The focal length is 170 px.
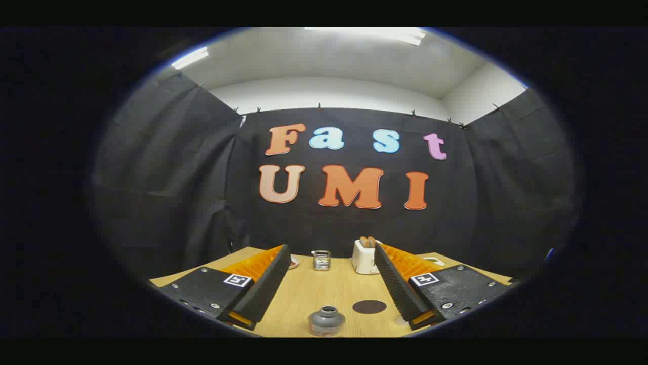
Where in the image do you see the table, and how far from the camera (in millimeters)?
(324, 291), 496 millimeters

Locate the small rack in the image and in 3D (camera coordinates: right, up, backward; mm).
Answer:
(321,260), at (-31, -373, -698)

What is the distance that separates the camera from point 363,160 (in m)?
1.009

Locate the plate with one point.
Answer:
[293, 262]

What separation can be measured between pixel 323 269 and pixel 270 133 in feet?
3.508

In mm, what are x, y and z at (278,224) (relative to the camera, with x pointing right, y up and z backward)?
(-317, -256, -1004)

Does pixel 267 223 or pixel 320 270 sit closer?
pixel 320 270

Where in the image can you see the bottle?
(326, 320)

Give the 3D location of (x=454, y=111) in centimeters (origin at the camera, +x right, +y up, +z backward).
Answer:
(143.8, 100.7, -124.5)

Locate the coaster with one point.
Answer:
[369,306]

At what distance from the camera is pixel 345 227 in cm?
95.7

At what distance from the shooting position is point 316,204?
99.4 centimetres

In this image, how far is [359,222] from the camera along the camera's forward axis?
0.953 meters

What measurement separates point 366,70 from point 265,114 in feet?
4.311

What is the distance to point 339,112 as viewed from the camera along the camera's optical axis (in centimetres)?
107.9

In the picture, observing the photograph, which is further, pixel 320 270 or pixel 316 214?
pixel 316 214

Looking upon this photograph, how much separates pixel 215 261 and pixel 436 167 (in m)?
1.448

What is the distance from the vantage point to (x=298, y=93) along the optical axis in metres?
1.478

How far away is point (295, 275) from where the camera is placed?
2.050ft

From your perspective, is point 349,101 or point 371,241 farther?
point 349,101

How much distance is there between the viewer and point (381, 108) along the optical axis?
4.612 feet

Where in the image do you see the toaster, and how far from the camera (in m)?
(364, 257), 0.622 m

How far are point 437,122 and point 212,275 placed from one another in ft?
4.781
